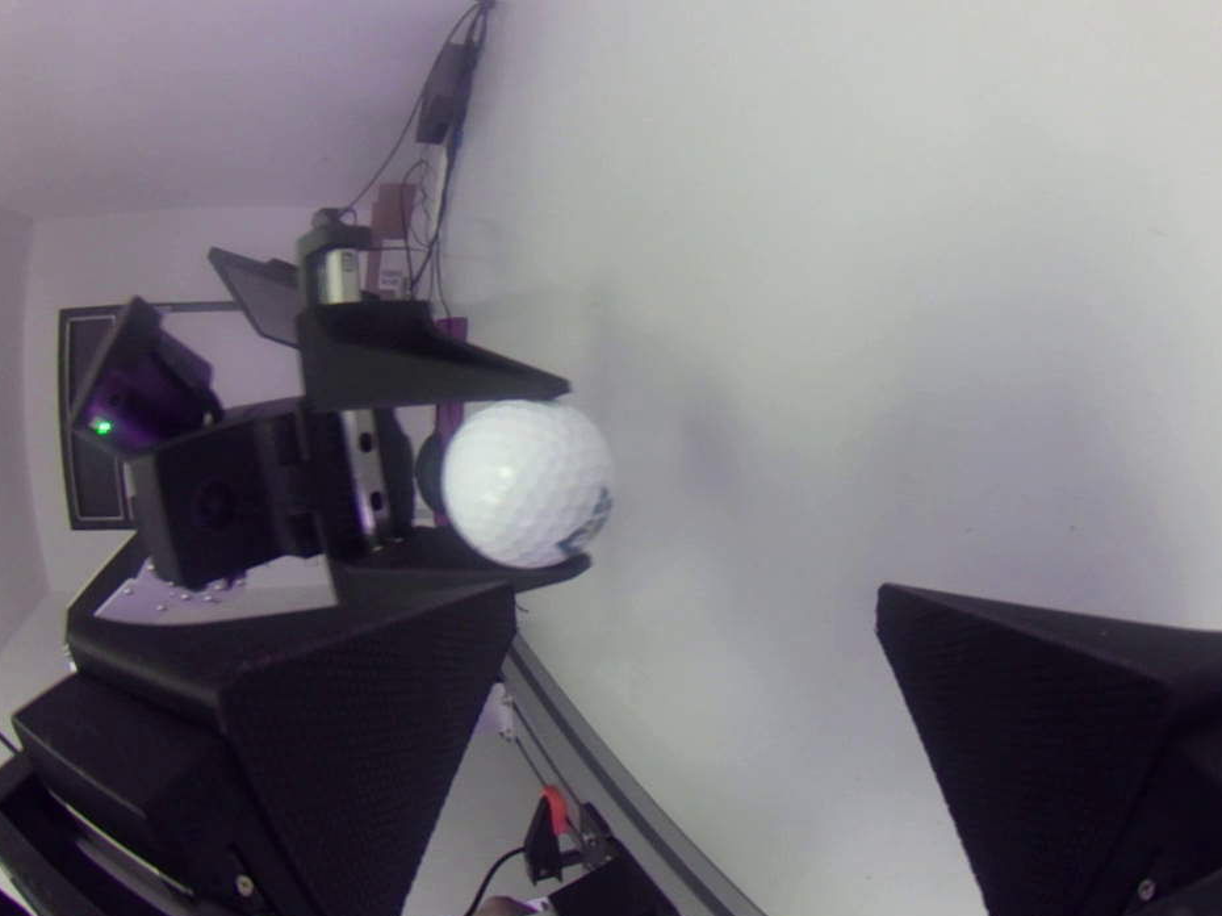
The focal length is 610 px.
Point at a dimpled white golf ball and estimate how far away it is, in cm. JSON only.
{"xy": [531, 471], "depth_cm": 13.0}
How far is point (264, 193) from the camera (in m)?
1.803
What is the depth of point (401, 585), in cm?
16.3
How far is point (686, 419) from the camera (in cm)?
30.3
